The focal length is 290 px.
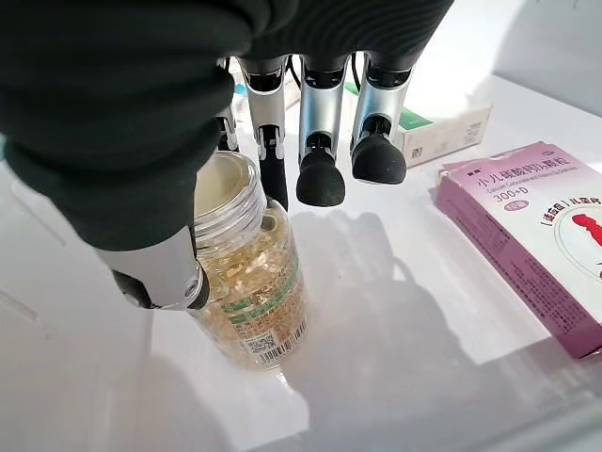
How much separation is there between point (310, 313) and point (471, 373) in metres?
0.086

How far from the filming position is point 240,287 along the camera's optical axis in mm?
93

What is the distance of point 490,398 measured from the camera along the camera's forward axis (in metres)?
0.132

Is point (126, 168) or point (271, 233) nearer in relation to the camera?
point (126, 168)

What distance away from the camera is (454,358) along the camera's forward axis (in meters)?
0.145

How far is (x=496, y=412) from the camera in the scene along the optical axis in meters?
0.128

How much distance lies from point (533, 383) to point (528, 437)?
2.4 cm

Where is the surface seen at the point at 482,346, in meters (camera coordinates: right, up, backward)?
(0.094, -0.060, -0.147)

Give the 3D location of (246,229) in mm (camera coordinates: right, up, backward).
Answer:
(-15, 0, -88)

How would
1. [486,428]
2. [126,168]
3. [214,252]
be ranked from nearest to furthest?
[126,168] < [214,252] < [486,428]

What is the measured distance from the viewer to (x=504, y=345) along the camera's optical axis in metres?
0.145

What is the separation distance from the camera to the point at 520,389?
0.433ft

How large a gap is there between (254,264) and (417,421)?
0.109m

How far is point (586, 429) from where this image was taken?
0.385ft

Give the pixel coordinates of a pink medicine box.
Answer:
(535, 235)

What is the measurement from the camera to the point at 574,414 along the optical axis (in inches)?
4.80

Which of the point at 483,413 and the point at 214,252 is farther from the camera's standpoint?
the point at 483,413
